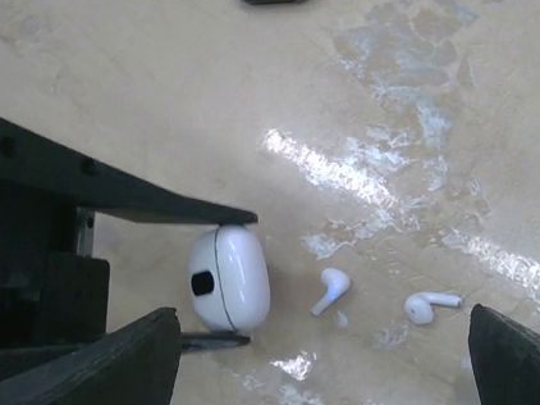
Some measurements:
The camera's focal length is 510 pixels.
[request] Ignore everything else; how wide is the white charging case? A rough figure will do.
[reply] 4 centimeters
